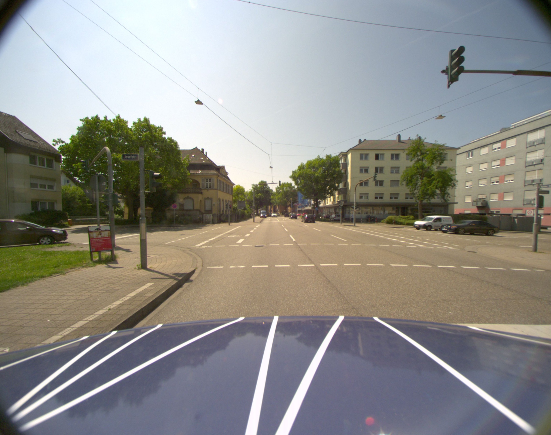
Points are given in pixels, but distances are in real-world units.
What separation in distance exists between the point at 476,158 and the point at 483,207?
11922 mm

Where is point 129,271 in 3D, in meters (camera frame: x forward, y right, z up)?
(5.89, -4.47, -1.59)

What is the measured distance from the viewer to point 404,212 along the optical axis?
4288 cm

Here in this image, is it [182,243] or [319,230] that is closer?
[182,243]

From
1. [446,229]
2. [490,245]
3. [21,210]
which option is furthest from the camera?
[21,210]

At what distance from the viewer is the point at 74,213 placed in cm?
4342

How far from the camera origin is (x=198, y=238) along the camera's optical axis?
557 inches

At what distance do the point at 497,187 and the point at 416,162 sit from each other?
84.0ft

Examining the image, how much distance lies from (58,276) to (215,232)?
1347 cm

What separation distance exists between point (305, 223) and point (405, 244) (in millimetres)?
17419

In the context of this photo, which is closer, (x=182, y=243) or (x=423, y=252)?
(x=423, y=252)

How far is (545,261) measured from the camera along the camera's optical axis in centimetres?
788

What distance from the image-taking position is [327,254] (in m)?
8.06

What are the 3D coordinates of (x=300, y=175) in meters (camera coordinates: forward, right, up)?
(41.00, 5.08, 9.31)

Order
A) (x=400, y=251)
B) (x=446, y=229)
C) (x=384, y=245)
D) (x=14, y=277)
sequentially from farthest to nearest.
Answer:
1. (x=446, y=229)
2. (x=384, y=245)
3. (x=400, y=251)
4. (x=14, y=277)

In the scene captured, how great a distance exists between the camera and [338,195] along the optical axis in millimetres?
50674

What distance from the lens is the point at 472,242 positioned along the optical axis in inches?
550

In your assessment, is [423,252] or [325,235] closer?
[423,252]

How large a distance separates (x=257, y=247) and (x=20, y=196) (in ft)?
99.5

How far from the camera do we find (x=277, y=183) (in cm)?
3362

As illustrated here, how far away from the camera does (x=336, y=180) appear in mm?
41542

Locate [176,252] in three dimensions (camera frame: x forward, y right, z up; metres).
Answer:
(9.48, -4.91, -1.60)

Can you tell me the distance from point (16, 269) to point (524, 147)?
6651cm
